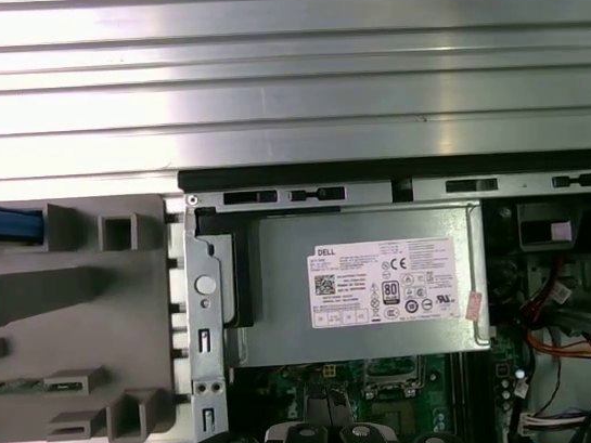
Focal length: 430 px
**In this picture, how far from the camera is the surface at [87, 379]? I need it in centimeters. Number only.**
34.2

**The surface at [496, 303] — depth? I need it in centimeters. Number only.**
35.3

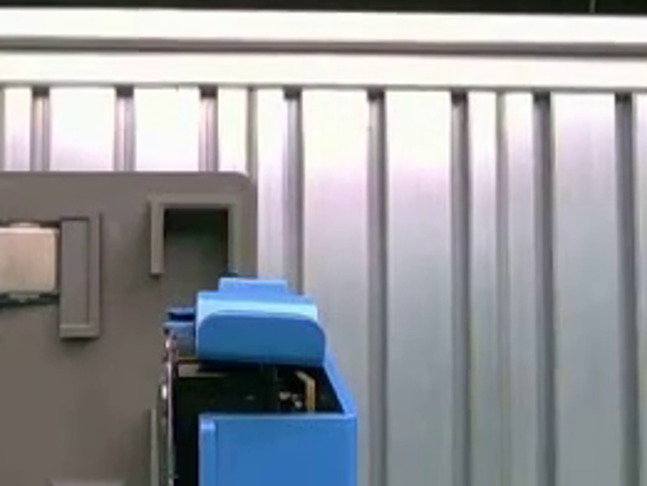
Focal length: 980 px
**In this picture, how far from the camera is the surface at [558, 105]? I need it in centimeters. Number only.**
48.6

**The surface at [353, 254] — depth? I need it in centimeters. Number only.**
46.7

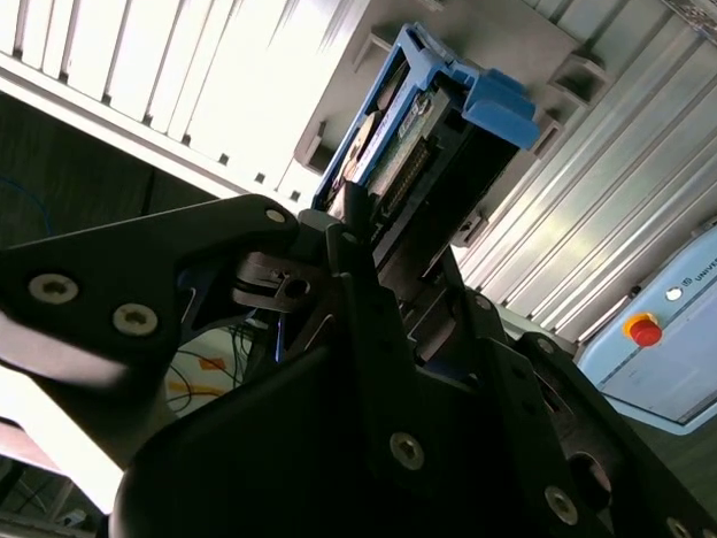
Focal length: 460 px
**In this picture, how far from the camera is the surface at [31, 362]? I need it in centimeters. Number only.**
6.6

**The surface at [89, 137] — depth? I need it in centimeters. Number only.**
126.3

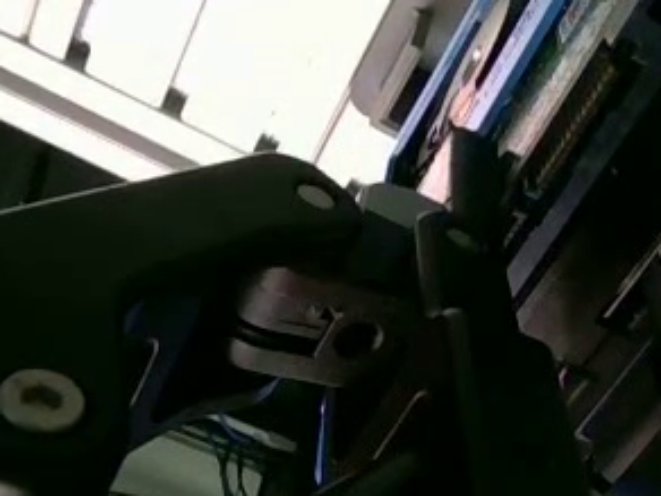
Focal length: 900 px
**In this picture, how far from the camera is the surface at [659, 71]? I need it in centimeters. Number only.**
11.9

**The surface at [238, 349] — depth? I need it in centimeters. Number only.**
11.6

